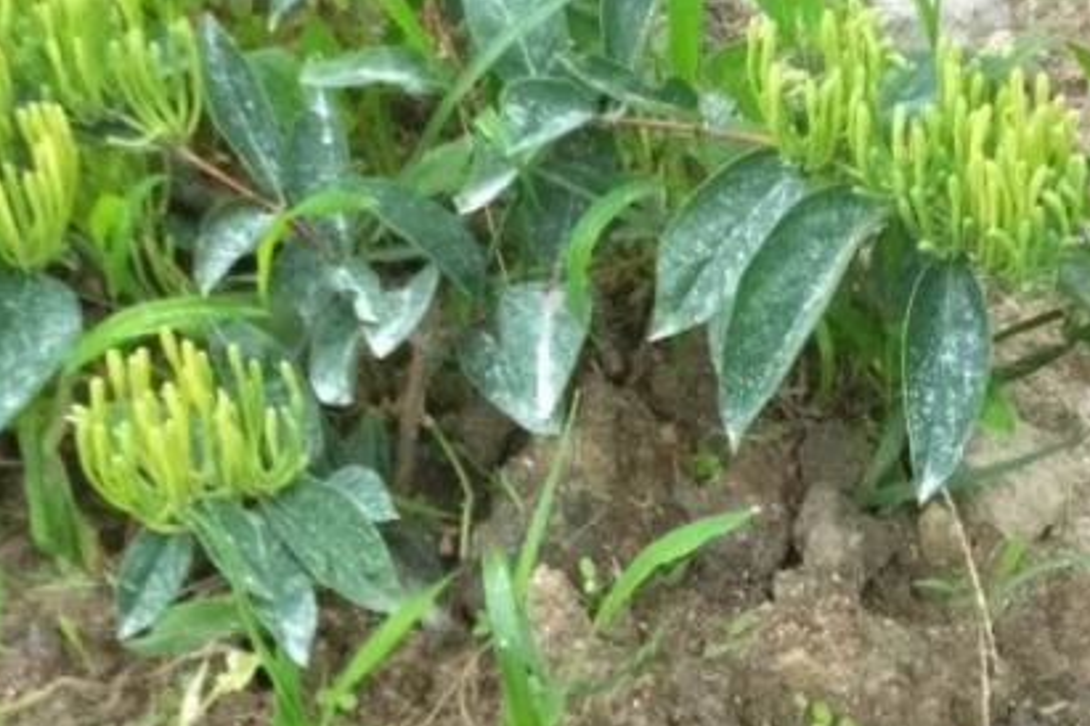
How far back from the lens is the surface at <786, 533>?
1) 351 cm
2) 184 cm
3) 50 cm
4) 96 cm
4
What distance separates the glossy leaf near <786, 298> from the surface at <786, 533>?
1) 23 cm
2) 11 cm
2
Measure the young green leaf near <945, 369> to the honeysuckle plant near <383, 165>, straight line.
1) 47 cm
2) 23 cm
2
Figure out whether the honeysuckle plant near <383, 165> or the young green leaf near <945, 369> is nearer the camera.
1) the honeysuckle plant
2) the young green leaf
2
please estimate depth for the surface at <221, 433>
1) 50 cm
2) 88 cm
2
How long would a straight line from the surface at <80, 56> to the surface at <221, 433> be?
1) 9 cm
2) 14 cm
2
